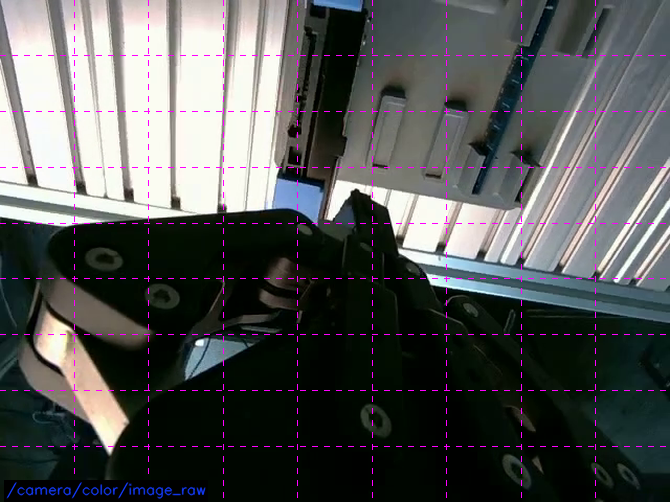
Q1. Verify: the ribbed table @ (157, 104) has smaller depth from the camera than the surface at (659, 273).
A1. Yes.

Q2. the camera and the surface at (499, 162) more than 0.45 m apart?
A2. No.

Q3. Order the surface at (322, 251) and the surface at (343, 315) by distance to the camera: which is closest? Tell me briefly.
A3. The surface at (343, 315) is in front.

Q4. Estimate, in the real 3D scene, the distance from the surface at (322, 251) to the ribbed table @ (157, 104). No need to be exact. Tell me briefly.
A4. 0.26 m or so.

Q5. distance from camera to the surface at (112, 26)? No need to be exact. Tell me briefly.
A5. It's 0.28 m away.

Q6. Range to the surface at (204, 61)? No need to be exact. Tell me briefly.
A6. Approximately 0.29 m.

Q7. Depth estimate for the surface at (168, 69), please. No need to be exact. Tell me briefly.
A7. The surface at (168, 69) sits about 0.30 m away.

